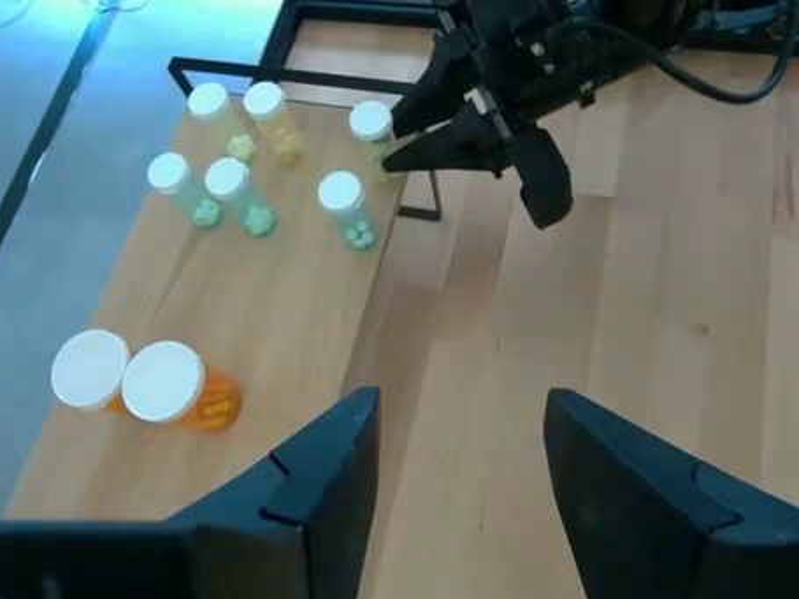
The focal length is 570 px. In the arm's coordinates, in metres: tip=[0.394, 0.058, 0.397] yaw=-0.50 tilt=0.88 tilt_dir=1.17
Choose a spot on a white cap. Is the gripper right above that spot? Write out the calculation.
White cap: at (93, 357)
Where the gripper would land: (492, 594)
Error right in the image ≈ -0.216 m
Error up in the image ≈ 0.109 m
Image right, in the arm's axes = (cos(yaw), sin(yaw)) = (cos(-0.50), sin(-0.50)) = (0.878, -0.479)
Image up, in the arm's axes = (-sin(yaw), cos(yaw)) = (0.479, 0.878)
Move = error right × image right + error up × image up = -0.216 × (0.878, -0.479) + 0.109 × (0.479, 0.878) = (-0.137, 0.199) m
Target = tip + move = (0.394, 0.058) + (-0.137, 0.199) = (0.257, 0.257) m
Length of the move = √((-0.137)² + 0.199²) = 0.242 m
Lined up (within 0.02 m)? 0.242 ≥ 0.02, so no
